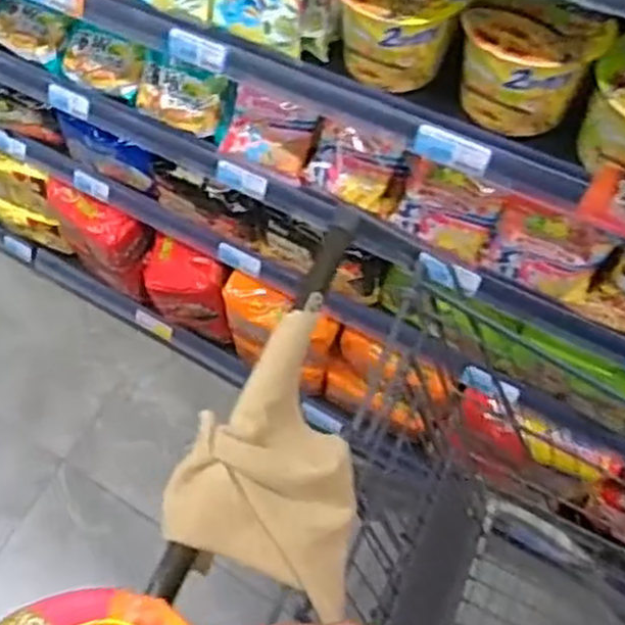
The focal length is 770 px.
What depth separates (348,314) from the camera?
1292mm

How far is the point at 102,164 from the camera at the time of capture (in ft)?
4.217

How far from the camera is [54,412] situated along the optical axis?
168.8 cm

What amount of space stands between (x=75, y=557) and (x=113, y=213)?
712 mm

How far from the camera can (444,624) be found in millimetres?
1142

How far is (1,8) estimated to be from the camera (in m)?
1.167

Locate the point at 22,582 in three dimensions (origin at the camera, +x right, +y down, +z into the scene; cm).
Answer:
(-57.7, 52.8, 153.6)

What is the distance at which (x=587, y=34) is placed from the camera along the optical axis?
778 mm

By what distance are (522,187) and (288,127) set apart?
345mm

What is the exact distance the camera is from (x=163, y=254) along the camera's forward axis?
4.531 feet

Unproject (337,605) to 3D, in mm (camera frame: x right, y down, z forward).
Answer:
(14, 247, 725)

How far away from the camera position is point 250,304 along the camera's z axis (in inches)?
53.26

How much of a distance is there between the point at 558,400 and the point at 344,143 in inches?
19.13

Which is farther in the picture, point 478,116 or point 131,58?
point 131,58

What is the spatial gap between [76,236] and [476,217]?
2.860 feet

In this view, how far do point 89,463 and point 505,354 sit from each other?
90.3 centimetres

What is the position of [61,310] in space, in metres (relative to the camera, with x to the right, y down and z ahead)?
(-0.574, -0.003, 1.711)

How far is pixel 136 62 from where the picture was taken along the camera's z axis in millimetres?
1099

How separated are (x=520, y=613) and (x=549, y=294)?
0.453 meters
